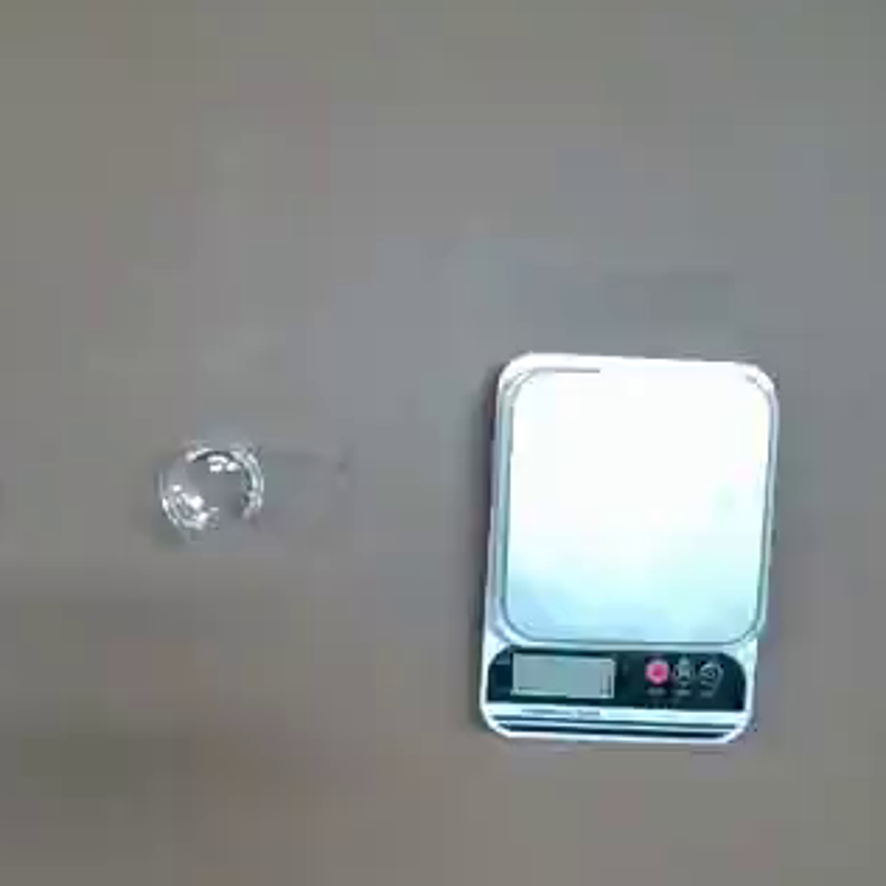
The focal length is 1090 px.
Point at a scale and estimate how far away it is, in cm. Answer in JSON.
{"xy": [632, 466], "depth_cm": 55.6}
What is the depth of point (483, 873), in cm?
60.6
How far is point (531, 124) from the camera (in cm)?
56.7
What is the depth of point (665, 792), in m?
0.603
